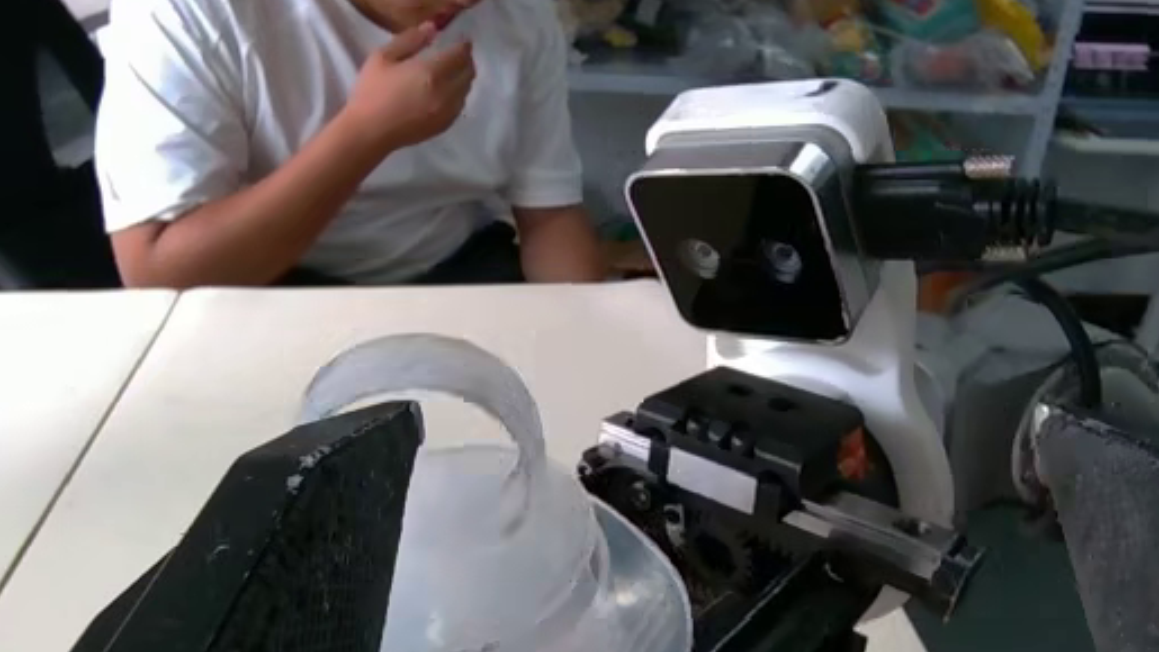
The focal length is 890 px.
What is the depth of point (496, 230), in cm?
108.1
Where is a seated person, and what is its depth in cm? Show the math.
Location: (340, 55)
Endpoints: (107, 59), (566, 53)
Size in the image = √((566 - 107)² + (59 - 53)²) = 459 px
Physical size ≈ 45.0 cm
Depth = focal length · physical size / size in the image = 890 · 45.0 / 459 = 87.3 cm
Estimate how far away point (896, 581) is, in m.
0.157
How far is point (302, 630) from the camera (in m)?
0.071
